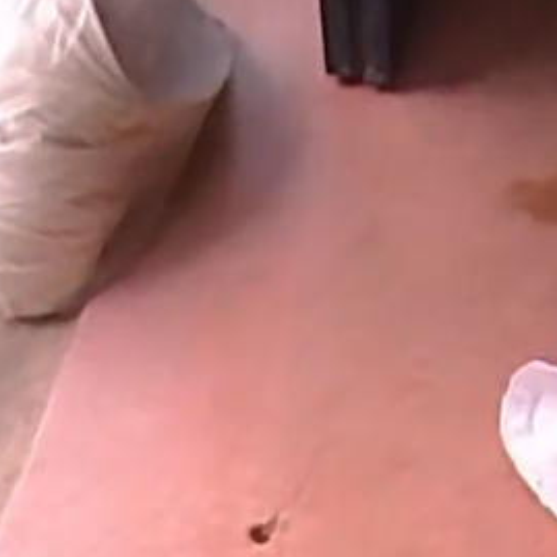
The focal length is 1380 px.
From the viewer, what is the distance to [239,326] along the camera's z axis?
1342 mm

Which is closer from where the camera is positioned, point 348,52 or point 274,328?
point 274,328

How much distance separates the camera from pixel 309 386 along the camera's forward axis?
1.27m

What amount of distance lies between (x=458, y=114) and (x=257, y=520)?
556 millimetres

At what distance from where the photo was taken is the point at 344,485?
1172mm

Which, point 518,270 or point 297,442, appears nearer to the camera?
point 297,442

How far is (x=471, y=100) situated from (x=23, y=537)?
2.271ft

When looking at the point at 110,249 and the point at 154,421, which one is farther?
the point at 110,249

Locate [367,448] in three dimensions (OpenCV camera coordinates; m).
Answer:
(0.078, 0.147, 1.203)

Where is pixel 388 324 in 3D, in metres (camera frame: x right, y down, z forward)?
(0.105, 0.043, 1.314)

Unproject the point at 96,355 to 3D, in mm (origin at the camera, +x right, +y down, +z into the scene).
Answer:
(-168, 71, 1297)

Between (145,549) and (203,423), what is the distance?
0.14 m

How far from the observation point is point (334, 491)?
3.827 feet

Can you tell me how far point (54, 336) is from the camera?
1356 mm

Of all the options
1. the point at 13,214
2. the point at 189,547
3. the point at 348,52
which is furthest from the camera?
the point at 348,52

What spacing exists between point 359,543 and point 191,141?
49.4 cm

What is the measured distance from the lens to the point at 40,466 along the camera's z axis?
3.948 ft

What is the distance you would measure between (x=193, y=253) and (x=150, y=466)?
312 mm

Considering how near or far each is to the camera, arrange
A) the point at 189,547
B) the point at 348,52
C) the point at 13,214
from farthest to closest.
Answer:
the point at 348,52
the point at 13,214
the point at 189,547

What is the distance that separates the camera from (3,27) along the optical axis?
1.33 meters

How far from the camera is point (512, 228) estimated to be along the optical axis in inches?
55.64

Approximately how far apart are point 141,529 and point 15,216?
33.8 centimetres

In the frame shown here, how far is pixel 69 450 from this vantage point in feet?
3.98
